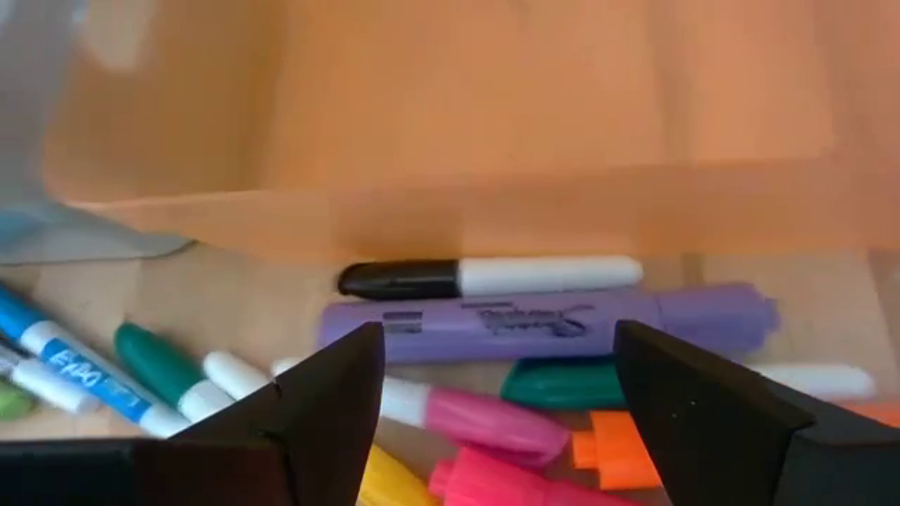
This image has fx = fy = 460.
Operator: Left or right: where is the green marker seen at <163, 363> relative to the jaws?
Robot: left
Operator: you need to point at the pink marker seen at <471, 416> - up or down in your camera picture?
Robot: down
Operator: Vertically, in the gripper's view, how far is the green marker seen at <163, 363> from the jaws' center line, in meters? Number only. Use signs: + is up.
Robot: -0.03
Operator: Does the purple marker seen at <550, 322> lie left or right of the jaws?
Robot: right
Operator: the black-capped white marker seen at <485, 279> relative to the jaws, all three axes please
Give it in meters. Number only. Count left and up and forward as positive.
Robot: 0.00, 0.01, 0.02
